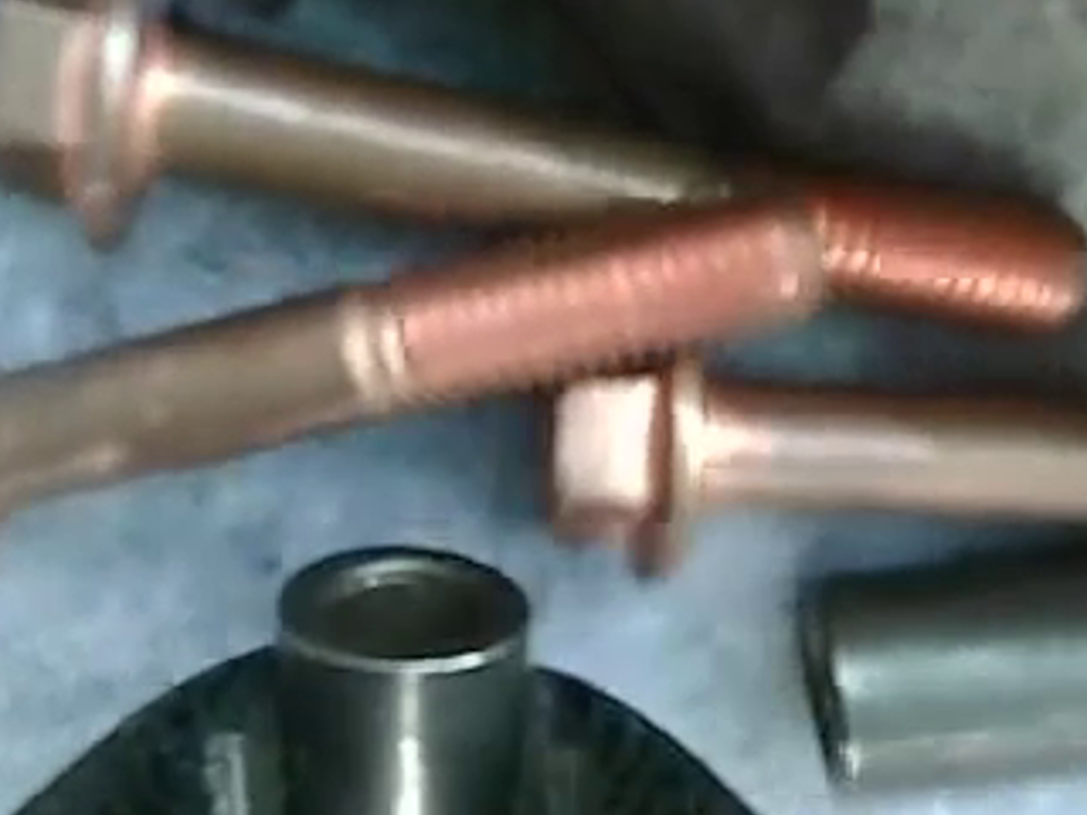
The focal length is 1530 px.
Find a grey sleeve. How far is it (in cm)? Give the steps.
Position in the image: (1058, 653)
Opposite edges: (1038, 542), (1069, 771)
Span in the image = √((1069 − 1038)² + (771 − 542)²) = 231 px
Real span ≈ 1.8 cm
Depth = focal length × real span ÷ span in the image = 1530 × 1.8 ÷ 231 = 11.9 cm
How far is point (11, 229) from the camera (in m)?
0.11
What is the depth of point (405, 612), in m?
0.11
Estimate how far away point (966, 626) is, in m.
0.12
